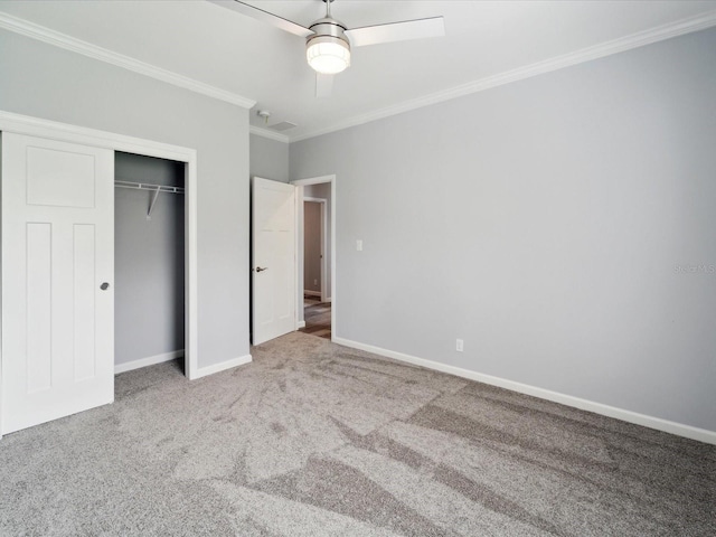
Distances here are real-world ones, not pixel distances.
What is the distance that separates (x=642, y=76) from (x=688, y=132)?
51 centimetres

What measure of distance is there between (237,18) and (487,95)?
215cm

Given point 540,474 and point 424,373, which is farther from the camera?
point 424,373

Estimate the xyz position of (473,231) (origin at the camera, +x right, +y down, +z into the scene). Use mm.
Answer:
(1084, -351, 3404)

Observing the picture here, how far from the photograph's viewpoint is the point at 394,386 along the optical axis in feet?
10.8

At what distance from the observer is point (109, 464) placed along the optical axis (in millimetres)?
2127

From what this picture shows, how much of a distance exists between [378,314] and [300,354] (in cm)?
101

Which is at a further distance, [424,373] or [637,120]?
[424,373]

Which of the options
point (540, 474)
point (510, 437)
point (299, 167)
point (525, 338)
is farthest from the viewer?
point (299, 167)

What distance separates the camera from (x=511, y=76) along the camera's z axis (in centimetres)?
310

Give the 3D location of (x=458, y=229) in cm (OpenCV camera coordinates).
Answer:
(97, -37, 351)

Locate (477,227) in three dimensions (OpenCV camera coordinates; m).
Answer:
(1.11, -0.38, 3.38)

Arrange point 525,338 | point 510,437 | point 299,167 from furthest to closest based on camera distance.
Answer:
point 299,167 > point 525,338 > point 510,437

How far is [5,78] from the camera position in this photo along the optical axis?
7.82 feet

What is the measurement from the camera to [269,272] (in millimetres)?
4727

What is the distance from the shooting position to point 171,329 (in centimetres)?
402

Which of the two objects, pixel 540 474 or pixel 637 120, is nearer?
pixel 540 474

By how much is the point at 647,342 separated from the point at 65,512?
11.9ft

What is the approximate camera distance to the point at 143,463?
2141 mm

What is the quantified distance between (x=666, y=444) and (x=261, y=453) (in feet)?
8.61

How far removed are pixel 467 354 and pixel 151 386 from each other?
2922 mm

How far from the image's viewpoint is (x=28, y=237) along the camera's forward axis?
8.24ft

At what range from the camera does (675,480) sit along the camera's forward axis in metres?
2.04
